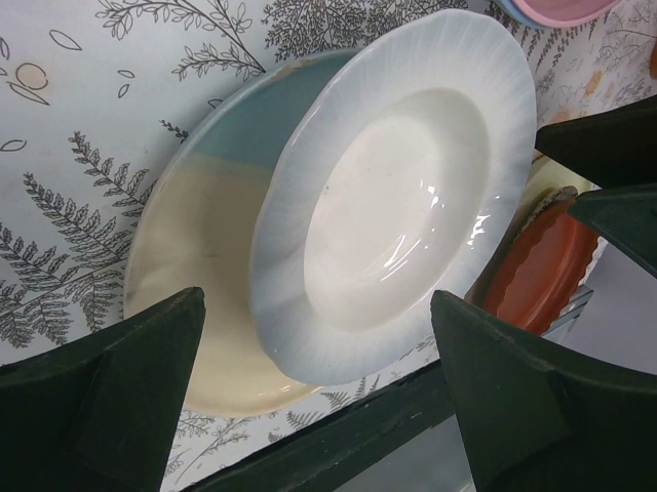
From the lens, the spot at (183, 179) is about 15.1 centimeters away.
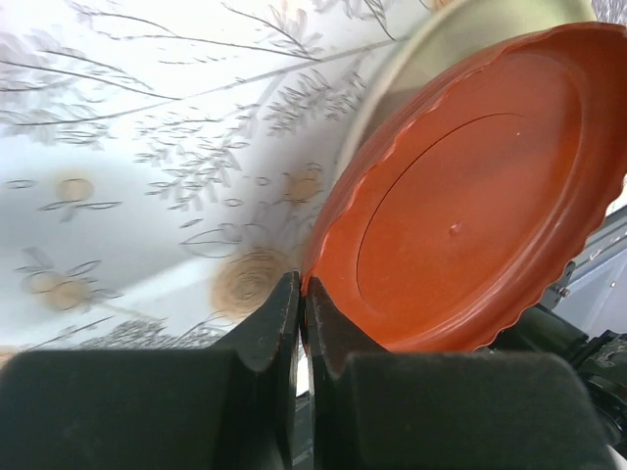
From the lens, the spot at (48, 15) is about 10.2 centimeters away.
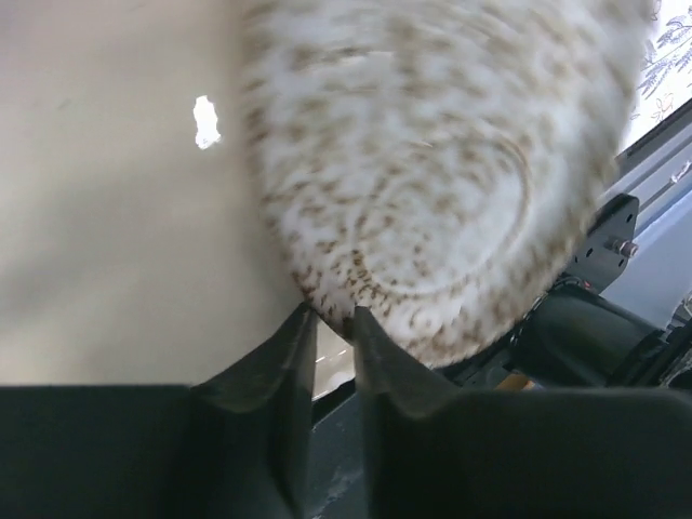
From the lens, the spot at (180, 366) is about 14.3 centimeters away.
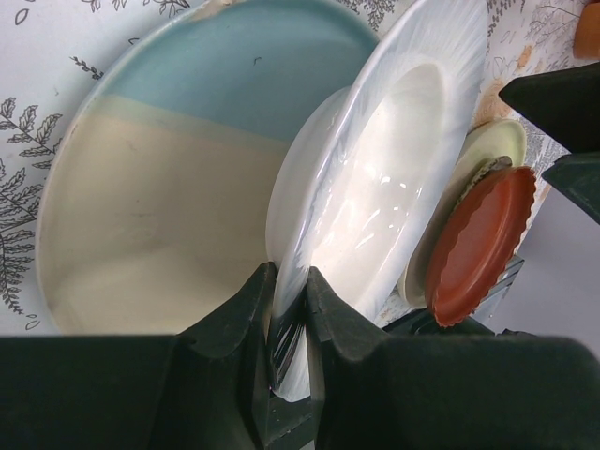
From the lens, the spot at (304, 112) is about 18.2 centimeters away.
